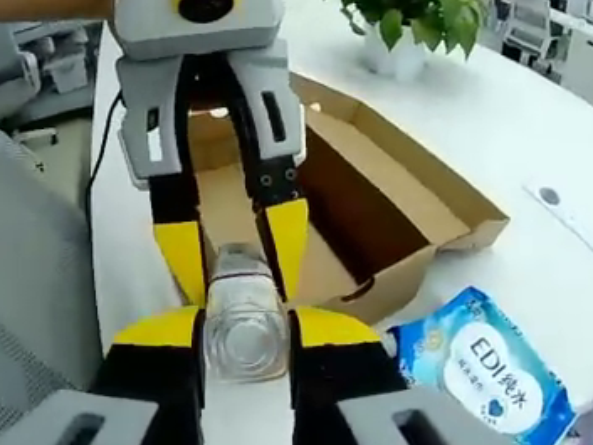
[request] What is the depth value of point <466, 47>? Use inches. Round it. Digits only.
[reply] 23
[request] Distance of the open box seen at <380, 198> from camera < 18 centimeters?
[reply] no
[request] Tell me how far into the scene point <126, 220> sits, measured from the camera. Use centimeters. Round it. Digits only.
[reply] 39
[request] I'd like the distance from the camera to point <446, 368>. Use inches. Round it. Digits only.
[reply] 10
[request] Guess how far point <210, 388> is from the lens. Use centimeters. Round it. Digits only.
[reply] 26
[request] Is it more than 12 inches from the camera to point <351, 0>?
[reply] yes
